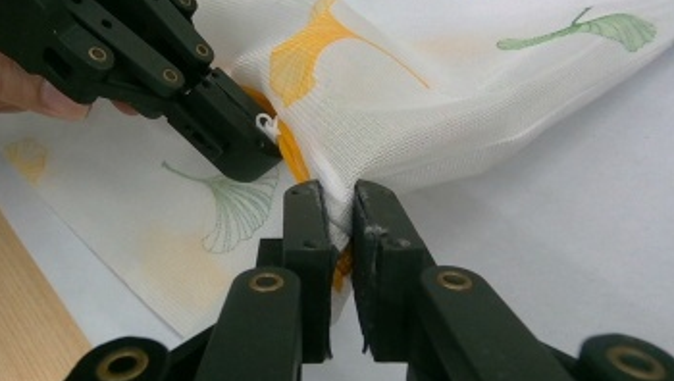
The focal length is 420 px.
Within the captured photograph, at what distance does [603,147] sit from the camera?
0.174 meters

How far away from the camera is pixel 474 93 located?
159mm

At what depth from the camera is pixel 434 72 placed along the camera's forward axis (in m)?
0.187

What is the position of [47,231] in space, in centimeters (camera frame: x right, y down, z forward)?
(-14.6, 2.1, 20.0)

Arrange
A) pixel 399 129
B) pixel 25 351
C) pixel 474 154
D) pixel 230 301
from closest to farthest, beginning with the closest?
pixel 230 301, pixel 399 129, pixel 474 154, pixel 25 351

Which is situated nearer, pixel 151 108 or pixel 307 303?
pixel 307 303

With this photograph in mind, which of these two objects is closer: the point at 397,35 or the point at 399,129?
the point at 399,129

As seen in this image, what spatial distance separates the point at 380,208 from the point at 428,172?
2.02 inches

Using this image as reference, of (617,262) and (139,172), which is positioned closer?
(617,262)

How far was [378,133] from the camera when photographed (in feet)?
0.398

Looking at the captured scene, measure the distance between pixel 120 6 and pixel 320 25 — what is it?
7.0 cm

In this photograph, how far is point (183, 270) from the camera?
0.177 meters

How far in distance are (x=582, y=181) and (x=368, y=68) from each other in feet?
0.313

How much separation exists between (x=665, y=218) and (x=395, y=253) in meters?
0.135

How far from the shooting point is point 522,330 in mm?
62

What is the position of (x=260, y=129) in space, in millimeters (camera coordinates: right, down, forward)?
(-28, -22, 151)

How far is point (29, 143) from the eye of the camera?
228mm

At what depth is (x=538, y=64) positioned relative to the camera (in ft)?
0.551

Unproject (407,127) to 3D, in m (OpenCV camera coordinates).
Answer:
(0.020, -0.018, 0.124)

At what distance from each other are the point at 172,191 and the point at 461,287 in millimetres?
159

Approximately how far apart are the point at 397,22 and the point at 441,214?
10.8 centimetres

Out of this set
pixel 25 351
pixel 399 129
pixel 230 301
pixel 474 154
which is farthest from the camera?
pixel 25 351

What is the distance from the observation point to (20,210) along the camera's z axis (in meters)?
0.210
